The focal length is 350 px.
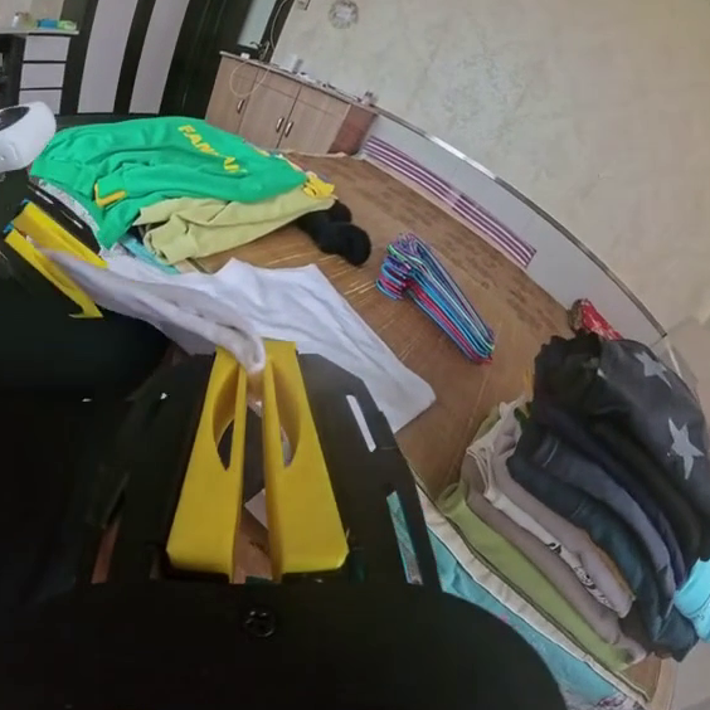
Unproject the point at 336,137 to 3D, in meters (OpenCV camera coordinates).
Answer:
(-0.052, -1.402, 2.068)

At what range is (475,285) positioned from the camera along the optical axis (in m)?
1.464

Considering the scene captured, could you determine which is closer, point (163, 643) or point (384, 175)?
point (163, 643)

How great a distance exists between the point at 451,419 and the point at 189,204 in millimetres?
704

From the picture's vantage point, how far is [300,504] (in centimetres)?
6.9

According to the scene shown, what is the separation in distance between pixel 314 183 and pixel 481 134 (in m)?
1.730

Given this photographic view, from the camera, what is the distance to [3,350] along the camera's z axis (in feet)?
0.768

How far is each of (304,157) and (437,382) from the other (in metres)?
1.457

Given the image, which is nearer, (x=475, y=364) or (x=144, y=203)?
(x=144, y=203)

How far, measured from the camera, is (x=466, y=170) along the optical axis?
2.208 m

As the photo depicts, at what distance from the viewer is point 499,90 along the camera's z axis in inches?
74.14

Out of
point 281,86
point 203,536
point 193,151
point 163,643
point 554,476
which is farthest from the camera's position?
point 281,86

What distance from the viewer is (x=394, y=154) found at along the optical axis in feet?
7.685

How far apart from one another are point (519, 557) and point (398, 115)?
2.626 meters

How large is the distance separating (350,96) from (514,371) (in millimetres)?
2299

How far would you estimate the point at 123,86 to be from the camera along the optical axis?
2268 millimetres

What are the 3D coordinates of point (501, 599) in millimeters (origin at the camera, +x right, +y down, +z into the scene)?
(287, 422, 530)

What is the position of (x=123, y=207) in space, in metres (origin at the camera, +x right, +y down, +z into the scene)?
(-0.447, -0.305, 0.565)

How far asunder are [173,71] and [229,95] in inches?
49.63

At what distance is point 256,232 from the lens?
0.787 m

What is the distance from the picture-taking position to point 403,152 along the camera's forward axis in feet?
7.606

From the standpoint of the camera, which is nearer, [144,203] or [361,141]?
[144,203]

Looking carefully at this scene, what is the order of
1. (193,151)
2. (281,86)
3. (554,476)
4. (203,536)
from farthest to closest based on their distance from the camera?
1. (281,86)
2. (193,151)
3. (554,476)
4. (203,536)
